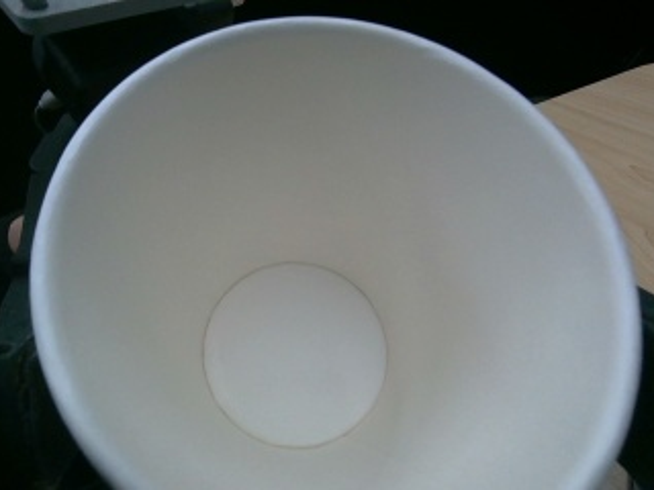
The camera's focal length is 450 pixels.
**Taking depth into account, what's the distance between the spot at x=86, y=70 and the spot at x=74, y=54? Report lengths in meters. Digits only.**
0.005

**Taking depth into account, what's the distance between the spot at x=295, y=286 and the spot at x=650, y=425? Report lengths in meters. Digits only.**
0.080

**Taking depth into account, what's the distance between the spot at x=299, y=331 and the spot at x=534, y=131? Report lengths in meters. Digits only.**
0.073

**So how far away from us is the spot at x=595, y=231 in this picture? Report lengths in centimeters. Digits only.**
7.4

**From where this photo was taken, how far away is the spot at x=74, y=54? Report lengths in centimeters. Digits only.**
11.9

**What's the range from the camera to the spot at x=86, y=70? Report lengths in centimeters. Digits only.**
12.2

